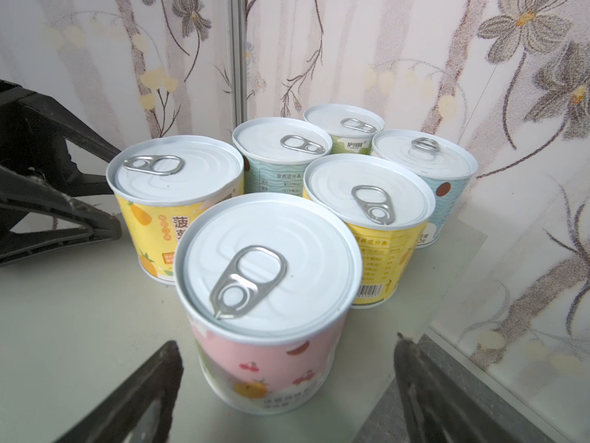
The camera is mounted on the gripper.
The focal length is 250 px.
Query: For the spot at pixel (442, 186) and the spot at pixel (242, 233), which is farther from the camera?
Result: The spot at pixel (442, 186)
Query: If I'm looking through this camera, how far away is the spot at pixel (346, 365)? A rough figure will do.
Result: 13 centimeters
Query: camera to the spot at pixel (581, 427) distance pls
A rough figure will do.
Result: 44 centimeters
